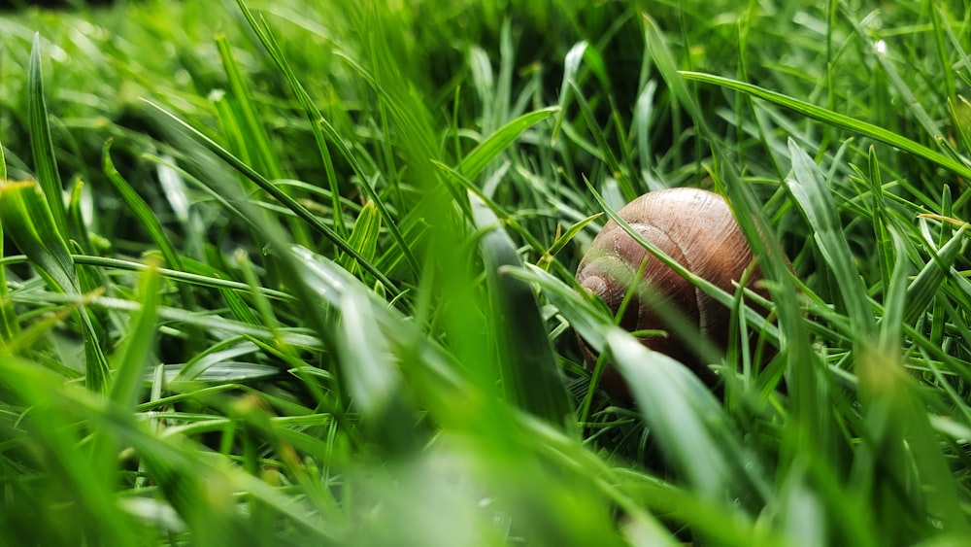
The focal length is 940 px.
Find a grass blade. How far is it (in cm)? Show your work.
Location: (519, 329)
Edges: (471, 193), (551, 423)
Apparent size = √((551 − 471)² + (423 − 193)²) = 244 px
Real size ≈ 3.3 cm
Depth = focal length × real size / apparent size = 940 × 3.3 / 244 = 12.7 cm
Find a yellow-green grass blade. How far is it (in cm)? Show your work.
Location: (45, 142)
Edges: (35, 35), (60, 235)
Apparent size = √((60 − 35)² + (235 − 35)²) = 202 px
Real size ≈ 3.6 cm
Depth = focal length × real size / apparent size = 940 × 3.6 / 202 = 16.8 cm
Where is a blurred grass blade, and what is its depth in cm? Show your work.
Location: (668, 403)
Edges: (534, 267), (761, 504)
Apparent size = √((761 − 534)² + (504 − 267)²) = 328 px
Real size ≈ 4.0 cm
Depth = focal length × real size / apparent size = 940 × 4.0 / 328 = 11.5 cm
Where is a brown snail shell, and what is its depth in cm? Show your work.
Location: (684, 243)
Edges: (610, 391), (707, 192)
Apparent size = √((707 − 610)² + (391 − 192)²) = 221 px
Real size ≈ 3.9 cm
Depth = focal length × real size / apparent size = 940 × 3.9 / 221 = 16.6 cm
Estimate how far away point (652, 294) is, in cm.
16.2
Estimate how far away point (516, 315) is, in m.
0.127
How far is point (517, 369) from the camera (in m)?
0.127
